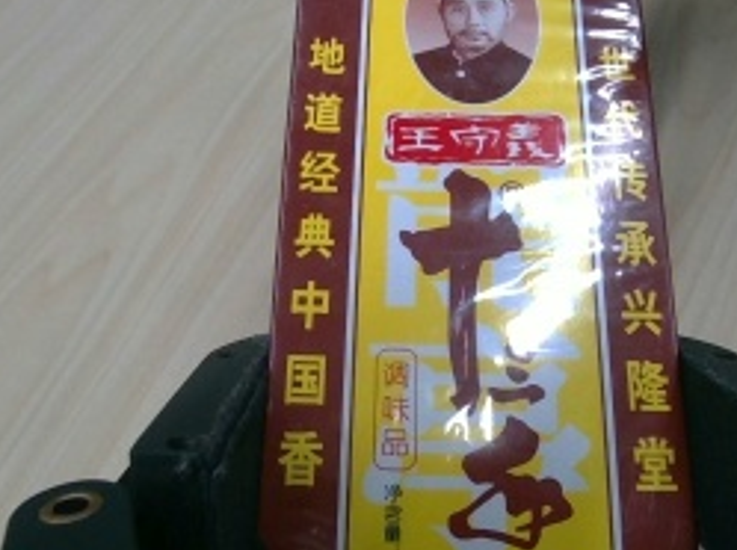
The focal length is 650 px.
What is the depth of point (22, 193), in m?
0.24
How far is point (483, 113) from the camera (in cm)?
9.0
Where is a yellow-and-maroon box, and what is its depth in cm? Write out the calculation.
Position in the image: (478, 462)
Opposite edges: (276, 300), (673, 300)
Size in the image = 673 - 276 = 397 px
Real size ≈ 5.1 cm
Depth = focal length × real size / size in the image = 650 × 5.1 / 397 = 8.4 cm
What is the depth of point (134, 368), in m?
0.19
